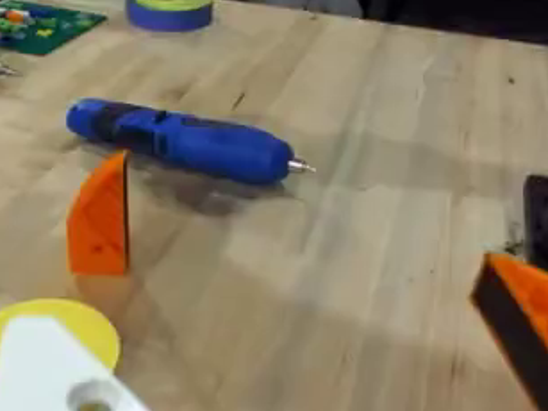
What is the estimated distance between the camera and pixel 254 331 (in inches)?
16.03

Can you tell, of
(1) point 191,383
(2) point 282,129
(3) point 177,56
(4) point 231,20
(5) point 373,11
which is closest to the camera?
(1) point 191,383

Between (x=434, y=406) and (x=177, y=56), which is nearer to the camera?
(x=434, y=406)

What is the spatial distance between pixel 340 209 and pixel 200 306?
0.542ft

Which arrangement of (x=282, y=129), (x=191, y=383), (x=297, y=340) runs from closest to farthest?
(x=191, y=383), (x=297, y=340), (x=282, y=129)

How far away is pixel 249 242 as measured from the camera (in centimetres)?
48.6

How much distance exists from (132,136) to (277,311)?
8.82 inches

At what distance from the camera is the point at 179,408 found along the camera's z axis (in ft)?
1.14

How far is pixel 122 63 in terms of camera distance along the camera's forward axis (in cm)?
76.2

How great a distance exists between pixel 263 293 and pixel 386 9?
5.547 feet

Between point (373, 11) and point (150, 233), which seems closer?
point (150, 233)

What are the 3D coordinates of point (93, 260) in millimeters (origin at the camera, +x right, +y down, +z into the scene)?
(-122, 37, 428)

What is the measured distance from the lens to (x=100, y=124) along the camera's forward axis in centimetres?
56.7

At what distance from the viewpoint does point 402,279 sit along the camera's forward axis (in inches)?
18.45

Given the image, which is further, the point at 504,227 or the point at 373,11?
the point at 373,11

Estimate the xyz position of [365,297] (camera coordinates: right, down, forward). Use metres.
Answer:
(0.060, 0.062, 0.447)

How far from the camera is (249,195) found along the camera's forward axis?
542 mm

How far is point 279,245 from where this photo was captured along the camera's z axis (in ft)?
1.59

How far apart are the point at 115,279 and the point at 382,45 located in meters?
0.56

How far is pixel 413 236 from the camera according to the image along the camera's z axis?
516 mm

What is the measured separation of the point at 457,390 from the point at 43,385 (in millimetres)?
311

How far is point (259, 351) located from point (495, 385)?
13.6 cm

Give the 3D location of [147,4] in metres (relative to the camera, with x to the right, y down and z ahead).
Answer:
(-0.170, -0.268, 0.867)
